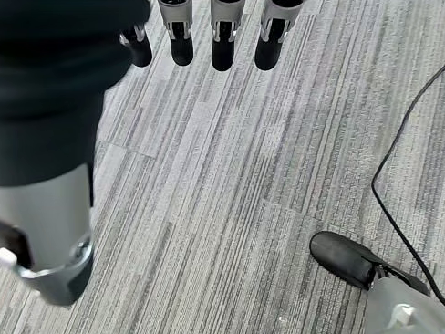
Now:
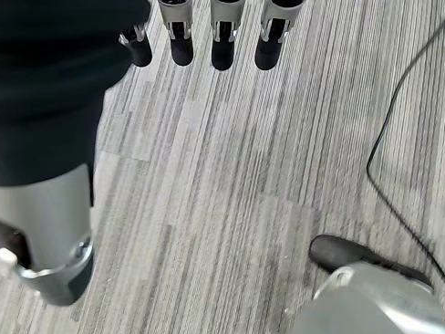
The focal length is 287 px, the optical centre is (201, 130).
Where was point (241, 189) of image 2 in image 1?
[244, 193]
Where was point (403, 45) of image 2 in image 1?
[420, 66]
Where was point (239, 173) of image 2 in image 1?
[244, 177]
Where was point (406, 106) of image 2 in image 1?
[417, 126]
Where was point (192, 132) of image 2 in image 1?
[202, 133]
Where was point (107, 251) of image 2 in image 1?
[105, 242]
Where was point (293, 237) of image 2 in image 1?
[293, 246]
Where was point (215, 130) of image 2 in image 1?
[225, 132]
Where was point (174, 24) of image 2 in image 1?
on the gripper
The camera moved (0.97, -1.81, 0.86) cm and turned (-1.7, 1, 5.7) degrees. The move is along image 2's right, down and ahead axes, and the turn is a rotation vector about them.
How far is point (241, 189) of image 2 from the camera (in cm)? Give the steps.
Match in image 1: (244, 193)
Lens distortion: small
Corrected for the turn = (244, 193) rotated by (1.7, -1, -5.7) degrees = (244, 180)
Disparity in y = 180 - 189 = -9 px, too small to triangulate
Estimated depth: about 59.0 cm
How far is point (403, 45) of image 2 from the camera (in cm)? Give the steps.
Match in image 1: (420, 66)
Lens distortion: small
Corrected for the turn = (420, 66) rotated by (1.7, -1, -5.7) degrees = (406, 37)
Disparity in y = 37 - 45 = -8 px, too small to triangulate
Estimated depth: about 54.8 cm
